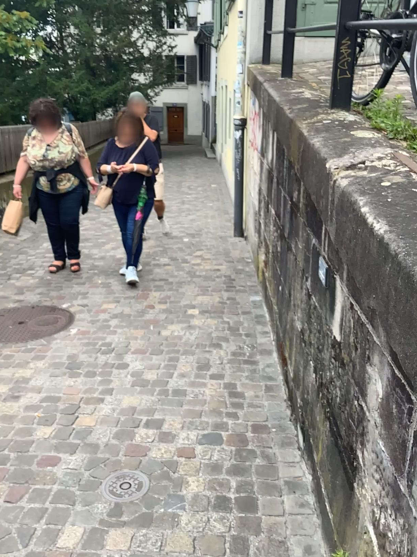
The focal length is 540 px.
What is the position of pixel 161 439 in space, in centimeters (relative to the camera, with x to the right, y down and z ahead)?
(-21, 72, 246)

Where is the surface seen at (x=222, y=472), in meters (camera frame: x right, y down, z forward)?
(0.06, 0.78, 2.23)

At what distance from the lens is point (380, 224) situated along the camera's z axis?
1.02 m

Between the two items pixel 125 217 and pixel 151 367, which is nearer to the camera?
pixel 151 367

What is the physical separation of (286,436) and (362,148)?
1.46 m

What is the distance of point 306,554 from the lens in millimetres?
1803

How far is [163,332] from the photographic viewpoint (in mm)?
3658

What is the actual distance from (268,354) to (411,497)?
7.44 feet

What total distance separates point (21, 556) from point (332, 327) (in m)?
1.26

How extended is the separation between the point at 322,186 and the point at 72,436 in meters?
1.70

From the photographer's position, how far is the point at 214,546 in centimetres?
183

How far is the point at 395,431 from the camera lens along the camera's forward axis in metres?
1.13

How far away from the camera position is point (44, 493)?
212 cm

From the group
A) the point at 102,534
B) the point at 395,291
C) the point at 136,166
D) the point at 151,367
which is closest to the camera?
the point at 395,291

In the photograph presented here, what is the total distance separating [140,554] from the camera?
5.92 feet

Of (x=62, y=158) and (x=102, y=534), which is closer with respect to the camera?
(x=102, y=534)

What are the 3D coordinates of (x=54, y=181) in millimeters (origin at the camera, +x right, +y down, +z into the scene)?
(-1349, -848, 4726)

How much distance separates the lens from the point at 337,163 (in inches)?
53.6

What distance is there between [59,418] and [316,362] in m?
1.39

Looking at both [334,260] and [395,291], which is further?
[334,260]

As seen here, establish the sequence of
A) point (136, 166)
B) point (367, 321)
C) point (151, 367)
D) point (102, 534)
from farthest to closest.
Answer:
point (136, 166) → point (151, 367) → point (102, 534) → point (367, 321)

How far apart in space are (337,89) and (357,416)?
1.29 metres

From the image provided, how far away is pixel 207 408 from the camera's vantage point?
2705mm
